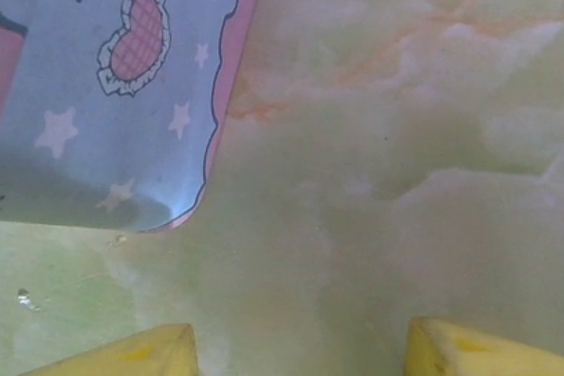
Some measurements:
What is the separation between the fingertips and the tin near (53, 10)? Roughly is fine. My estimate: 3 inches.
